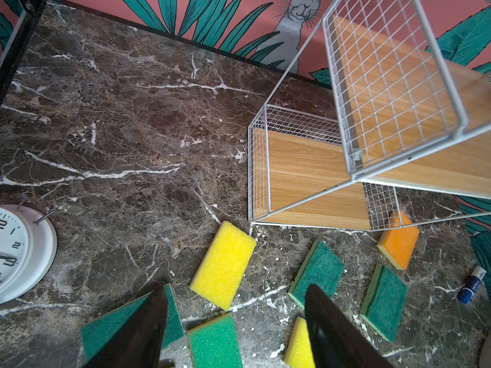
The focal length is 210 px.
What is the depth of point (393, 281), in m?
0.443
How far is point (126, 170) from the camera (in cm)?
35.7
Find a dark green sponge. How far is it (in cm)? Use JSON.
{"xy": [100, 330], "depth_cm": 26.8}
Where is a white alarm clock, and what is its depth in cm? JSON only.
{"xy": [0, 239], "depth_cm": 24.6}
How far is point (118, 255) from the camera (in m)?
0.316
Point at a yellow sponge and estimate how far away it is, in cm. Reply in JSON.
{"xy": [219, 275], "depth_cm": 33.5}
